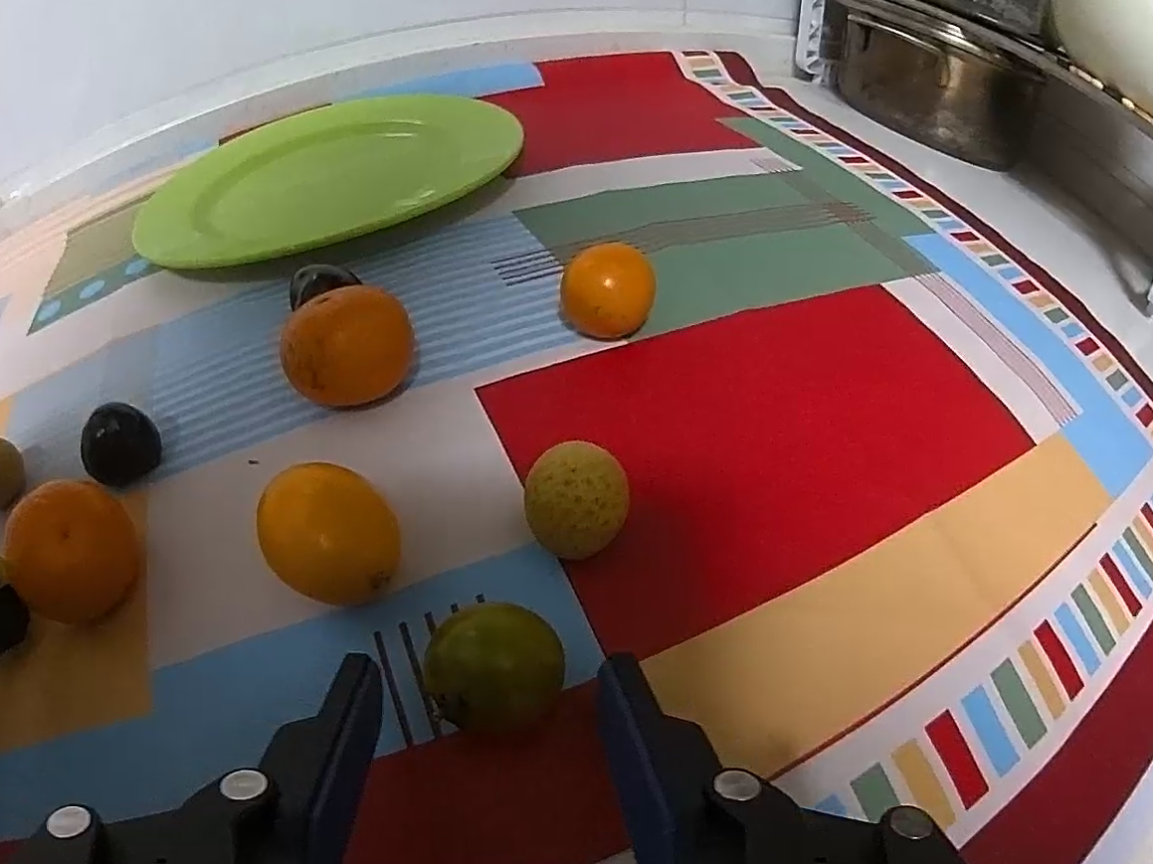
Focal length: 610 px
To retreat from the lime plate @ (321,176), should a gripper at the image's centre head left or right in the picture?
right

If a reach ended at the dark fruit @ (122,445) instead of the tan speckled fruit @ (576,486), which way must the arm go to fix it, left or right?
right

